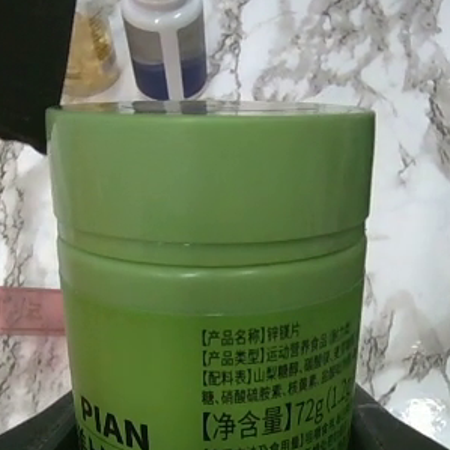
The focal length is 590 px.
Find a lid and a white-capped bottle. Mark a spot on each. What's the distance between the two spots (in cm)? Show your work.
Lid: at (161, 172), depth ≈ 7.0 cm
White-capped bottle: at (161, 6), depth ≈ 34.4 cm
Difference across the image ≈ 16.7 cm
Depth difference = 34.4 - 7.0 = 27.4 cm
Total distance = √(difference across the image² + depth difference²) = √(16.7² + 27.4²) = 32.1 cm
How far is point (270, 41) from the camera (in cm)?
43.9
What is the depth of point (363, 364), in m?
0.321
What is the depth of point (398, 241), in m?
0.358
